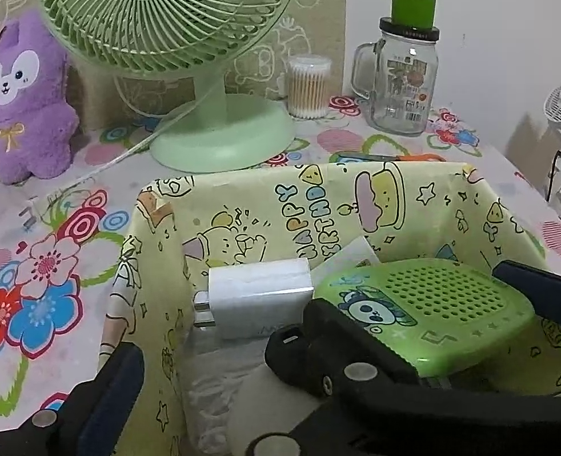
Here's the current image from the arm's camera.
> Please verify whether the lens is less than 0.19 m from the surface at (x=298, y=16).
No.
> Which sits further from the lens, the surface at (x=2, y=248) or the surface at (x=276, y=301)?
surface at (x=2, y=248)
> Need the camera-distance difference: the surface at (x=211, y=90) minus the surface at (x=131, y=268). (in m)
0.217
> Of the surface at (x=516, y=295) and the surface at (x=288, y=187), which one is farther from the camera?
surface at (x=288, y=187)
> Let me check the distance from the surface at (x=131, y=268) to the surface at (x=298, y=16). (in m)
0.442
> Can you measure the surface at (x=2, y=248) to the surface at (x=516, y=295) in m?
0.417
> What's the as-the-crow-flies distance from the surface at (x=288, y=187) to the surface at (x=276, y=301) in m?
0.061
